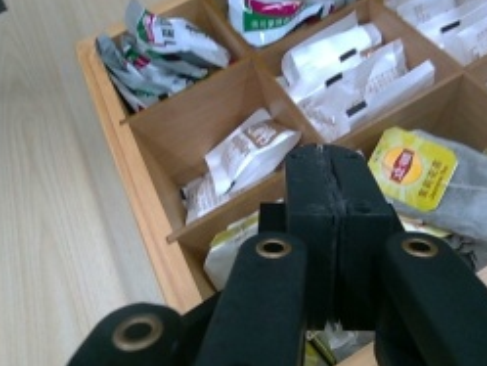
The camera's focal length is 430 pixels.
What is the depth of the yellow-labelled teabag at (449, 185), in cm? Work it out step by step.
Physical size: about 3.5 cm
Endpoints: (441, 228), (458, 144)
Size in the image = sqrt((458 - 441)^2 + (228 - 144)^2) = 86 px
Depth = focal length * physical size / size in the image = 430 * 3.5 / 86 = 17.5 cm
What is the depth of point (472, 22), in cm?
20.9
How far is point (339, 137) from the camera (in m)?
0.181
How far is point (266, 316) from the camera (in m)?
0.057
